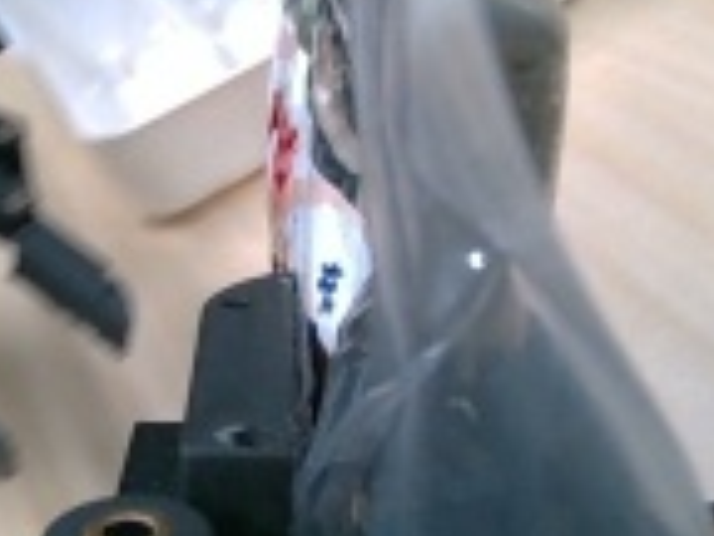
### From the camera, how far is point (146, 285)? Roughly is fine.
16 inches

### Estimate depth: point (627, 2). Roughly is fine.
17 inches

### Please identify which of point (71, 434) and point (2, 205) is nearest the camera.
point (2, 205)

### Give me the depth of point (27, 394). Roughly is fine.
15 inches

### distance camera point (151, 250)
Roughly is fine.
16 inches

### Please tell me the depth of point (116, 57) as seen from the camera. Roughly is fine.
20 inches

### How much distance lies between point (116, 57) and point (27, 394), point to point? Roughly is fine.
8 inches

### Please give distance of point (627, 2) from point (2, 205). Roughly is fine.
11 inches

